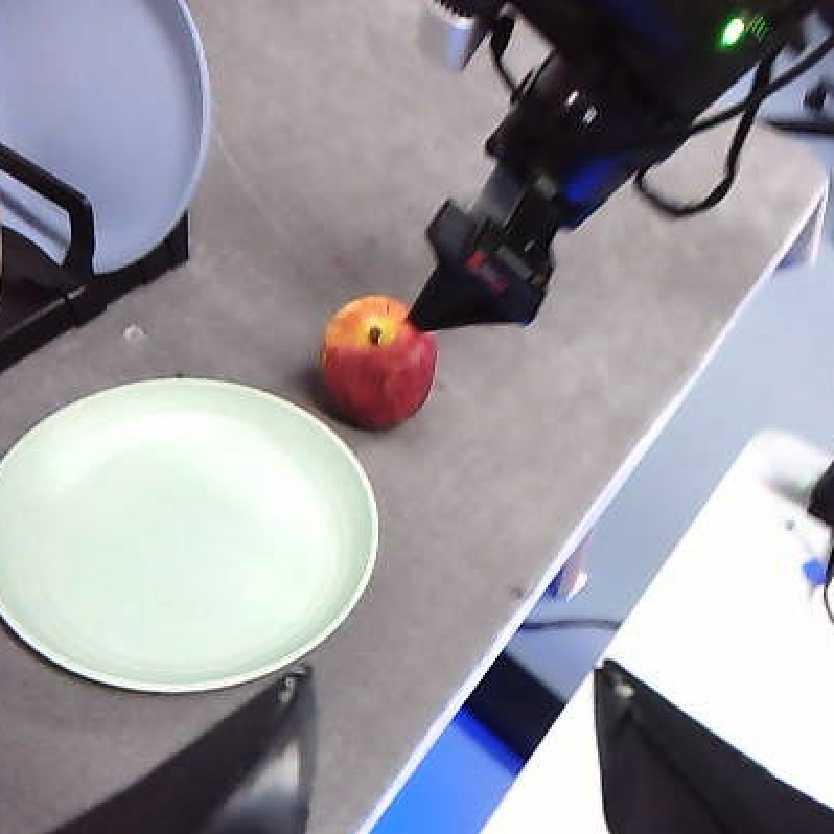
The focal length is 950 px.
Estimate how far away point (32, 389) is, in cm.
56.0
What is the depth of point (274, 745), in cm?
10.7
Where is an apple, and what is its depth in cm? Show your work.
Location: (379, 364)
Endpoints: (366, 428), (388, 298)
Span in pixels = √((388 - 366)² + (428 - 298)²) = 132 px
Actual span ≈ 7.9 cm
Distance = focal length · actual span / span in pixels = 950 · 7.9 / 132 = 56.9 cm
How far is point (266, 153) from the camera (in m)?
0.742
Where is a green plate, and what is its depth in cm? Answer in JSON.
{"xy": [178, 527], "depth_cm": 51.2}
